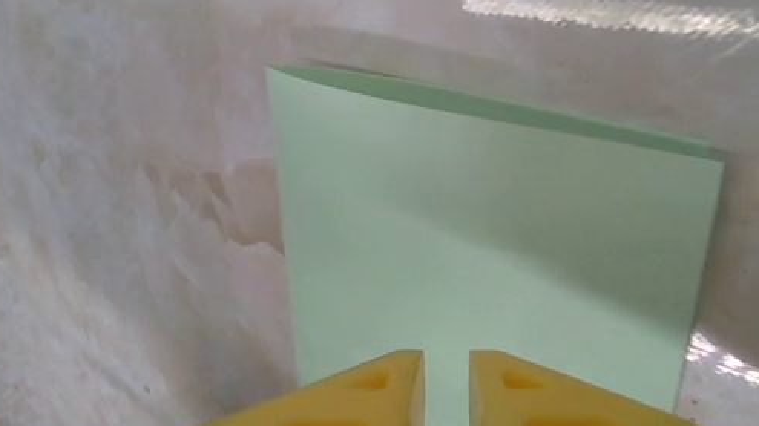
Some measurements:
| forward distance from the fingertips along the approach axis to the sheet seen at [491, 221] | 3 cm |
